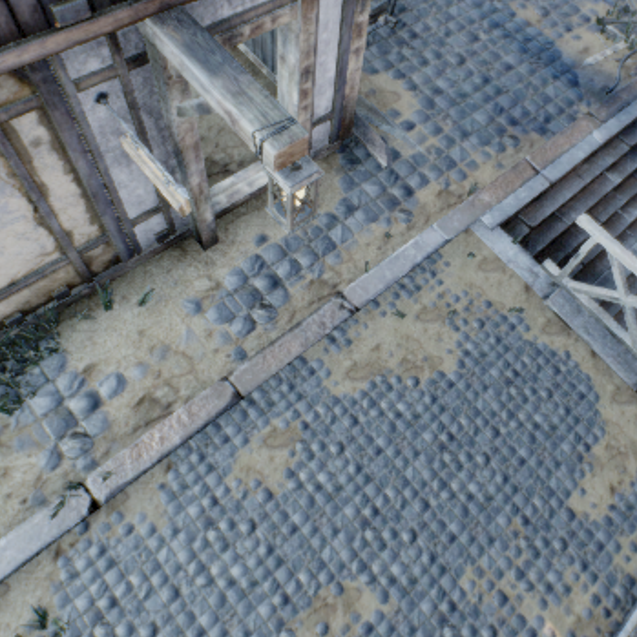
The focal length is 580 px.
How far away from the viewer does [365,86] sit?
7.54m

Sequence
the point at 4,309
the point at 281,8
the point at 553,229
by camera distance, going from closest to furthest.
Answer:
the point at 281,8, the point at 4,309, the point at 553,229

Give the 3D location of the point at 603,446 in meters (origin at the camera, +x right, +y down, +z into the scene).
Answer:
(2.90, 1.29, 5.76)

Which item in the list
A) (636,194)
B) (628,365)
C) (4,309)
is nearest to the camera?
(4,309)

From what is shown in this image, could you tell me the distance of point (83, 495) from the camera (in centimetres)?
542

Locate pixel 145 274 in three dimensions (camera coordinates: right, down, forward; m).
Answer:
(-1.75, -0.49, 6.31)

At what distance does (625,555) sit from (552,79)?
6.20 m

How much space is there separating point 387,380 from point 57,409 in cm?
303

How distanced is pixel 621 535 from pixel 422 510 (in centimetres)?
192

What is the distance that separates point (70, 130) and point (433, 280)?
12.5 ft

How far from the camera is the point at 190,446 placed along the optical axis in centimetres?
566

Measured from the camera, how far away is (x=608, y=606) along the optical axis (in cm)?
521

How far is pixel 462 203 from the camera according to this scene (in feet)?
22.3

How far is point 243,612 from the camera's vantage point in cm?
516

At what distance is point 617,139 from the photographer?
7629mm

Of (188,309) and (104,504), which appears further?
(188,309)

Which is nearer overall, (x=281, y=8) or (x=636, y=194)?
(x=281, y=8)

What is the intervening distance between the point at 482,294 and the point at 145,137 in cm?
378

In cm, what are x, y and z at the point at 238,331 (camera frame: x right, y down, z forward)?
(-77, 10, 611)

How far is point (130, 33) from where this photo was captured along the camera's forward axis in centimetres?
409

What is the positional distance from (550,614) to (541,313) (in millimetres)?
2893

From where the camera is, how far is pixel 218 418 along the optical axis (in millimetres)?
5760

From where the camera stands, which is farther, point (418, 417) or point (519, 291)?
point (519, 291)
